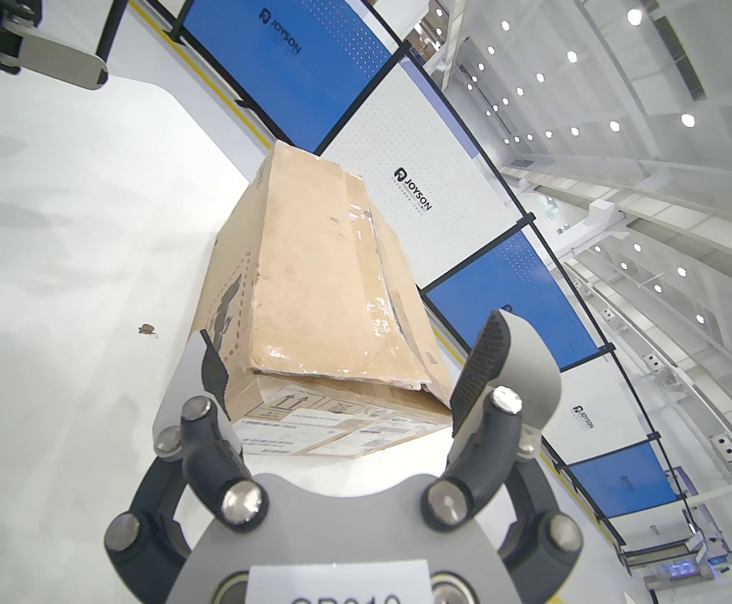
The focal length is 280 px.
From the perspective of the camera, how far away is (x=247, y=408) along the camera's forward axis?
0.198m

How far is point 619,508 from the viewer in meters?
3.424

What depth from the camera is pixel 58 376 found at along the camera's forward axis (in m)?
0.216

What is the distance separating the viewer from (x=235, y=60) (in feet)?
6.574

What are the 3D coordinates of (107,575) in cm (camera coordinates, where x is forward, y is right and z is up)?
(17.8, -17.5, -18.9)

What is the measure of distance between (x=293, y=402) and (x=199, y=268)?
269 millimetres

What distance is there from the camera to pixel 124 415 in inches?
9.34

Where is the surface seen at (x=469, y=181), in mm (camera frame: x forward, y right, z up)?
(2121, 879, 961)

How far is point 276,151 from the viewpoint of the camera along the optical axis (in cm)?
32.8

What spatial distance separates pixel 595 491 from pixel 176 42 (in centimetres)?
645.6

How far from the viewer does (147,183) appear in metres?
0.388

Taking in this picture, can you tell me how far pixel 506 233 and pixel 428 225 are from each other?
641mm

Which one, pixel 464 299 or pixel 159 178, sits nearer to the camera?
pixel 159 178

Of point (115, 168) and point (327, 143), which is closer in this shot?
point (115, 168)

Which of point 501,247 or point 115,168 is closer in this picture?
point 115,168

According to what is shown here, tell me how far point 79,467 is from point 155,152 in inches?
17.83

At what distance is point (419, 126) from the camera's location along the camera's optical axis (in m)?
2.012

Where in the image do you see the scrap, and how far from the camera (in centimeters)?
(147, 328), 28.7 centimeters
